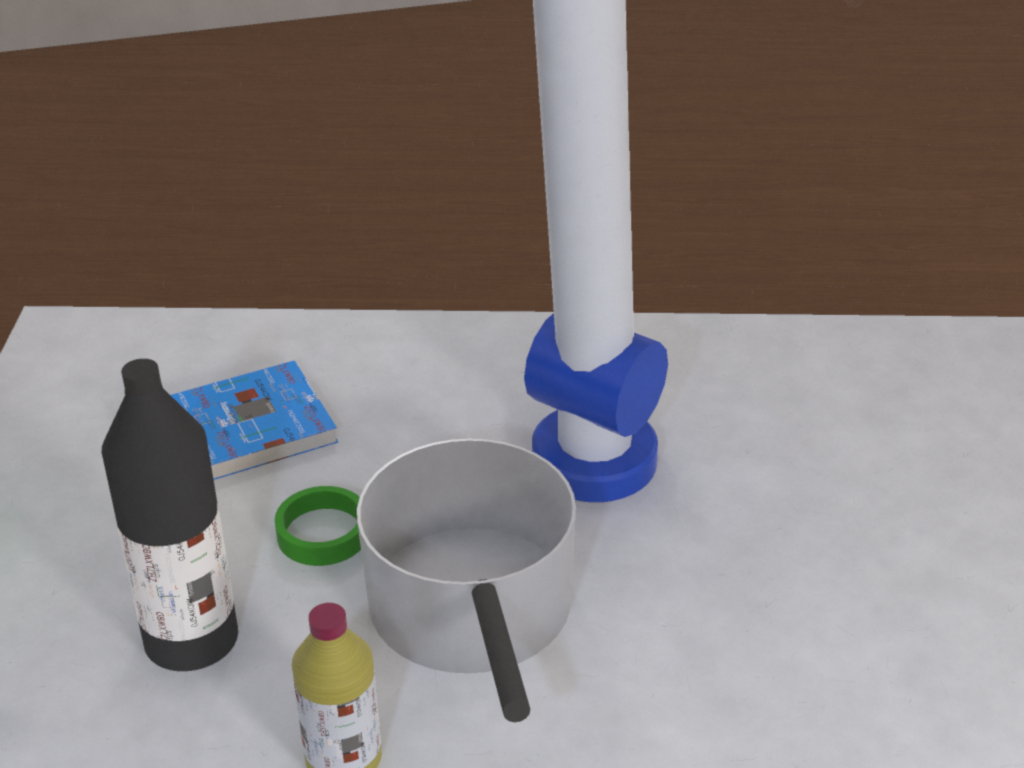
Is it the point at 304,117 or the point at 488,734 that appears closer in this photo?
the point at 488,734

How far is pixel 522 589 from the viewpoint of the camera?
4.593 feet

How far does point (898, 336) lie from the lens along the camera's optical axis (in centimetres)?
185.9

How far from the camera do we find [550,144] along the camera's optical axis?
1.403m

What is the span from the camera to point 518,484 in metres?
1.549

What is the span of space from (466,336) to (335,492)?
12.98 inches

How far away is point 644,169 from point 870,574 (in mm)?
2249

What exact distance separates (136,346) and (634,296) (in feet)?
5.153

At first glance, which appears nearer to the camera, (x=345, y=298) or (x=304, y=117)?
(x=345, y=298)

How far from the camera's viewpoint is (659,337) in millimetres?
1864

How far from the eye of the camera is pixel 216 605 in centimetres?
142.9

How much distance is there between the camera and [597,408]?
156.1cm

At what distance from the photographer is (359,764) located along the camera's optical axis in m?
1.339

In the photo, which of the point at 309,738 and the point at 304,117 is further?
the point at 304,117

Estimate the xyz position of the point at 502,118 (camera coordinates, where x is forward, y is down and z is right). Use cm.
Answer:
(389.6, -64.9, -2.3)

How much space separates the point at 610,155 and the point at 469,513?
401 millimetres

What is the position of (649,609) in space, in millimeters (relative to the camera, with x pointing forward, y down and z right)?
(1510, 214, 130)

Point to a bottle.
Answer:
[336, 694]
